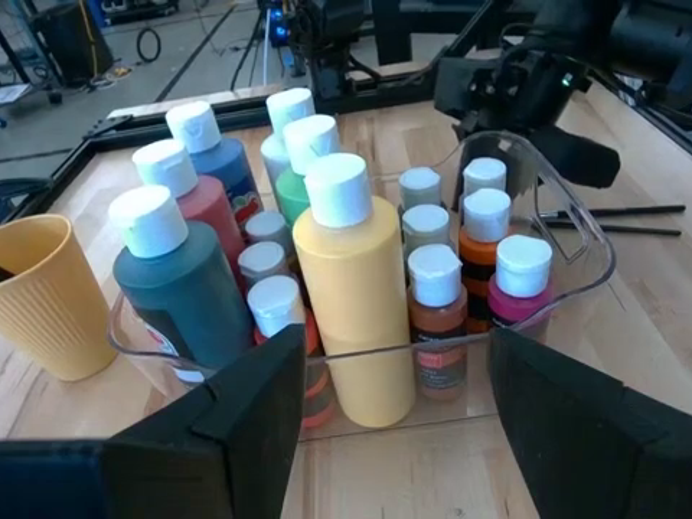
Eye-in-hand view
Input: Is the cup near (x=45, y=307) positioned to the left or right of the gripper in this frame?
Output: left
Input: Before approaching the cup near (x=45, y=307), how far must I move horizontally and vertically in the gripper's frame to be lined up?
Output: 21.4 cm left; 7.5 cm down
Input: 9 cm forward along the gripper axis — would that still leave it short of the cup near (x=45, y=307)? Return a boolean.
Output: true
